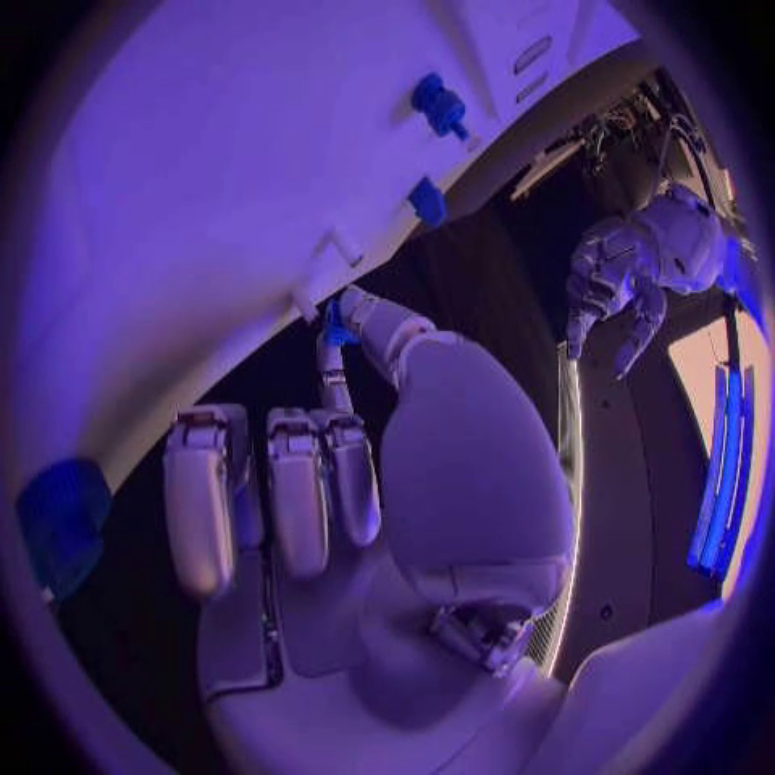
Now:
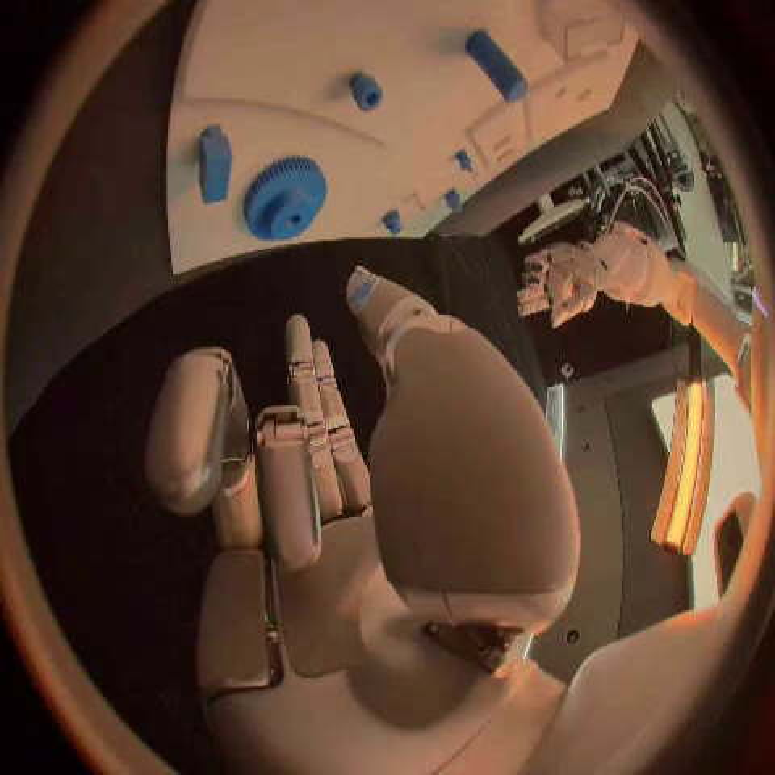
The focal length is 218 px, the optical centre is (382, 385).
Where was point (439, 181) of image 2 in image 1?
[387, 176]
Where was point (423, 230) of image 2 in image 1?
[387, 251]
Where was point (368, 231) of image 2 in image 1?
[271, 328]
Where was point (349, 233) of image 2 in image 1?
[229, 362]
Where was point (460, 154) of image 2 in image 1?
[424, 89]
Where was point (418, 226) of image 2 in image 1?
[376, 254]
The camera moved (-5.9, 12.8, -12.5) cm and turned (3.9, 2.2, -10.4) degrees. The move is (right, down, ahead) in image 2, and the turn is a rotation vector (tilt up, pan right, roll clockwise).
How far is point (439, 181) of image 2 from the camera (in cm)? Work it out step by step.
Match in image 1: (387, 176)
Lens distortion: too large to triangulate
Depth ≈ 22.6 cm
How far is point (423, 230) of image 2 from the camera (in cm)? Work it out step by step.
Match in image 1: (387, 251)
Lens distortion: too large to triangulate
Depth ≈ 36.0 cm
